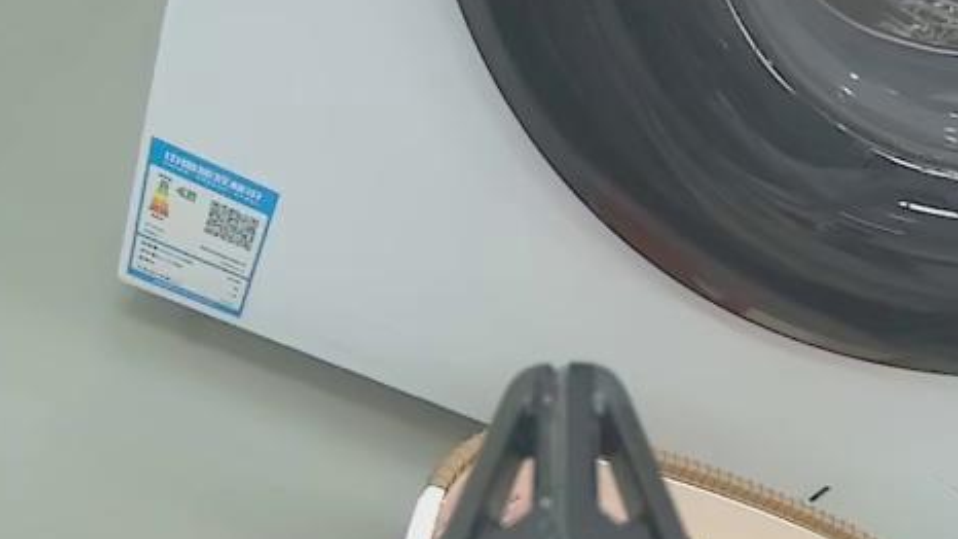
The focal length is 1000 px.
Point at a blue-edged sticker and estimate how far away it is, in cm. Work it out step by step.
Position in the image: (206, 208)
Edge pixels: (137, 208), (260, 249)
Size in the image = √((260 − 137)² + (249 − 208)²) = 130 px
Actual size ≈ 6.9 cm
Depth = focal length × actual size ÷ size in the image = 1000 × 6.9 ÷ 130 = 53.1 cm
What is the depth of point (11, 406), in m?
0.543
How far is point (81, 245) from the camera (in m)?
0.625
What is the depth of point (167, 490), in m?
0.557
